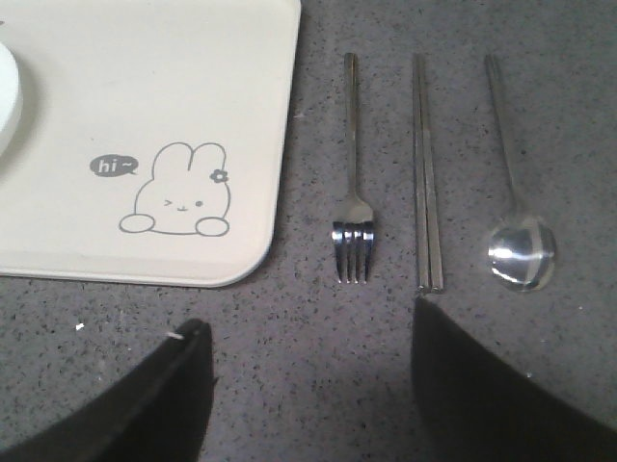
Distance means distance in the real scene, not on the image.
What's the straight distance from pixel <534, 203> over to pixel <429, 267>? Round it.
around 8 centimetres
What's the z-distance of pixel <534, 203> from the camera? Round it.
around 29 centimetres
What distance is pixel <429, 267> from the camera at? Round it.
around 27 centimetres
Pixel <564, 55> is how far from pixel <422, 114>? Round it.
around 12 centimetres
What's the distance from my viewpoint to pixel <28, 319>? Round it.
around 27 centimetres
